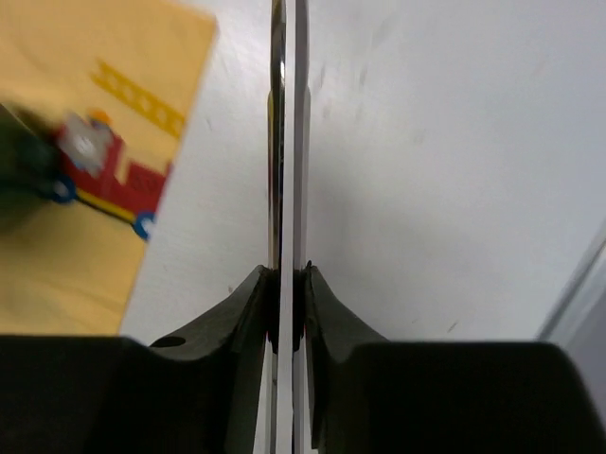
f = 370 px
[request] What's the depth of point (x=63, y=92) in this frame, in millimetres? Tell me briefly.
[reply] Point (x=63, y=92) sits 202 mm from the camera.
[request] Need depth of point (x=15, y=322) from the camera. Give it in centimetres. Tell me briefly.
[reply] Point (x=15, y=322) lies at roughly 23.6 cm from the camera.
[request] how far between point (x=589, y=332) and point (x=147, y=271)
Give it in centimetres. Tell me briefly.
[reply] The distance separating point (x=589, y=332) and point (x=147, y=271) is roughly 28.1 cm.
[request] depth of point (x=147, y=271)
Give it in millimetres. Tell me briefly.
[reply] Along the camera's viewing axis, point (x=147, y=271) is 227 mm out.
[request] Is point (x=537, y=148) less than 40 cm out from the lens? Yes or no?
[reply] yes
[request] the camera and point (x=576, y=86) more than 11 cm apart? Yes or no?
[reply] yes
